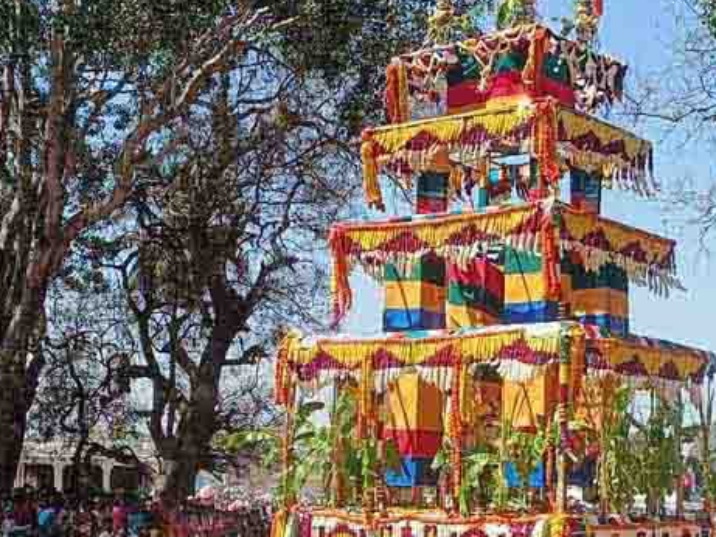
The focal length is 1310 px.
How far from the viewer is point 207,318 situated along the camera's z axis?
3100 centimetres

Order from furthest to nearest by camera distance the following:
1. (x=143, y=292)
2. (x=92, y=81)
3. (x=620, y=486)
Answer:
(x=143, y=292), (x=92, y=81), (x=620, y=486)

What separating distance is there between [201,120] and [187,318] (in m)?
5.59

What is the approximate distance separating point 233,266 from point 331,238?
13542mm

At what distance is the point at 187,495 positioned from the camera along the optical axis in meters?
30.9

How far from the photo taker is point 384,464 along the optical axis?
50.5 ft

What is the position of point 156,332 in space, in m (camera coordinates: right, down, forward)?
(-4.87, 1.55, 31.44)

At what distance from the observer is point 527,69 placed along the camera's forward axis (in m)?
16.5

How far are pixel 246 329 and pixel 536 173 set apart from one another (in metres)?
16.3

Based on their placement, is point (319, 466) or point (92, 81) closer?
point (319, 466)

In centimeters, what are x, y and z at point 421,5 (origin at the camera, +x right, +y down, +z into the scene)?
(124, -520, 2650)

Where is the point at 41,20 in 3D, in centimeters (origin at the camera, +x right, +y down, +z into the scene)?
(-542, -422, 2252)

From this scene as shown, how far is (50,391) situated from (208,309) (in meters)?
4.47

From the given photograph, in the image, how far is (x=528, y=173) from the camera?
17.7 meters

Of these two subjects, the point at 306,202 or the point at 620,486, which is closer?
the point at 620,486

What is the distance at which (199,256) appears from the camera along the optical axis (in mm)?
29062

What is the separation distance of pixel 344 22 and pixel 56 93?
558cm

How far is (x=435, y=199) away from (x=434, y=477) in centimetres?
369

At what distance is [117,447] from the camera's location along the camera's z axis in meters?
33.5

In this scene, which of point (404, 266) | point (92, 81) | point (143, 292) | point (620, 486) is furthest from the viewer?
point (143, 292)

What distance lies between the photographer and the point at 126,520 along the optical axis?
26.4m

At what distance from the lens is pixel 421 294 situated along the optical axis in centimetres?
1671
